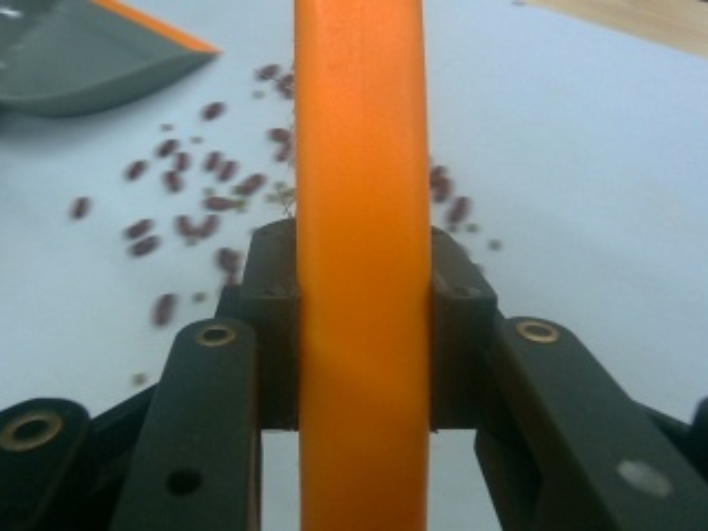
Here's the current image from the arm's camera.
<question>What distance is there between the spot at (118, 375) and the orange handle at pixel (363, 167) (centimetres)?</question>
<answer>20 centimetres</answer>
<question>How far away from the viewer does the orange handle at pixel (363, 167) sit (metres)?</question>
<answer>0.07 metres</answer>
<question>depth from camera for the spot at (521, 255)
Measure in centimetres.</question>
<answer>25 centimetres</answer>
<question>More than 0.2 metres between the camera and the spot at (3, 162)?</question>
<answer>Yes</answer>
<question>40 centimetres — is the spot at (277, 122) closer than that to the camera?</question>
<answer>Yes</answer>
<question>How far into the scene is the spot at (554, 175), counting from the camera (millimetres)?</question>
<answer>280 millimetres</answer>
